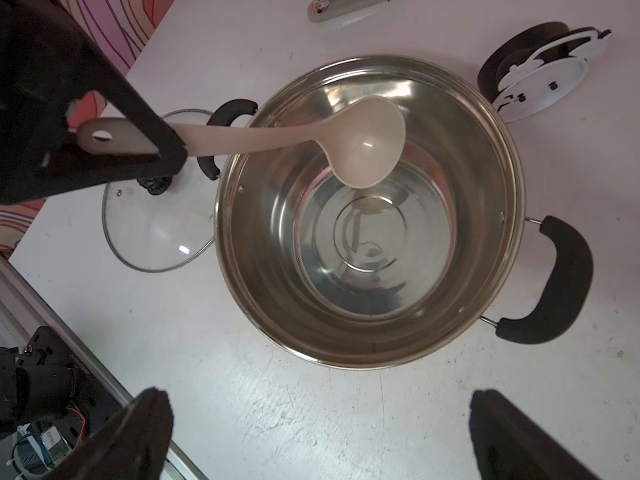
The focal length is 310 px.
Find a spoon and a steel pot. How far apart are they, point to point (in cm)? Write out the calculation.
Spoon: pixel (361, 136), depth ≈ 32.9 cm
Steel pot: pixel (361, 276), depth ≈ 37.0 cm
Gap in the image plane ≈ 14.3 cm
Depth gap = 37.0 − 32.9 = 4.1 cm
Total distance = √(gap in the image plane² + depth gap²) = √(14.3² + 4.1²) = 14.9 cm
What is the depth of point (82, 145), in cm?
14.3
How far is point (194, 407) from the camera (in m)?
0.381
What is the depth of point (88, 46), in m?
0.111
